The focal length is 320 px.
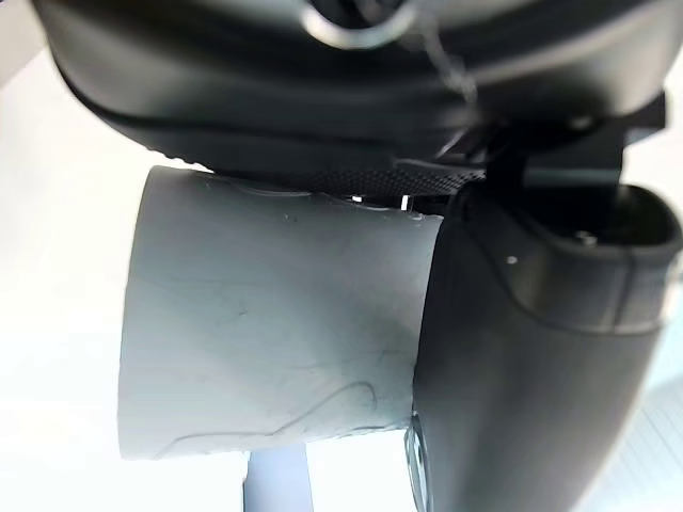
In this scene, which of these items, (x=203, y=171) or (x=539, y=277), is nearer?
(x=539, y=277)

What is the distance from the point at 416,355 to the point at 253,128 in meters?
0.062

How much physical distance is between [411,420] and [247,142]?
72mm

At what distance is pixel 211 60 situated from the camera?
0.041 metres

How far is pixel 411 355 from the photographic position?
0.259 ft

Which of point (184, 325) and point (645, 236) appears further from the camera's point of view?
point (184, 325)

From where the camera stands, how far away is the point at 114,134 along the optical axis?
0.675 feet

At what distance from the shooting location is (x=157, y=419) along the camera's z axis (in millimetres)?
64

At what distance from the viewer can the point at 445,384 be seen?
6.5 centimetres

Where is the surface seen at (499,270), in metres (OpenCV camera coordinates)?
(0.022, 0.000, 0.048)

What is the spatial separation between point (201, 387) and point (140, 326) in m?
0.017

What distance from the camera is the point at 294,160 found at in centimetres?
6.1

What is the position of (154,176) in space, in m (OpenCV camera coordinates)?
(-0.044, -0.021, 0.070)

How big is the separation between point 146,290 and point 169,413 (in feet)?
0.082

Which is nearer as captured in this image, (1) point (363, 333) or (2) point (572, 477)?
(2) point (572, 477)

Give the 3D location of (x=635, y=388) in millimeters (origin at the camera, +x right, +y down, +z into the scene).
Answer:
(41, 17, 47)

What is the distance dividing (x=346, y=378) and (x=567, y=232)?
0.052 metres

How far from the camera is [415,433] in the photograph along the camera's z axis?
0.258 feet

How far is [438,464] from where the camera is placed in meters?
0.071

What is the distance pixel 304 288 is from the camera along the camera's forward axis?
0.235ft

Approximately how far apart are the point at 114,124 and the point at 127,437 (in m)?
0.060
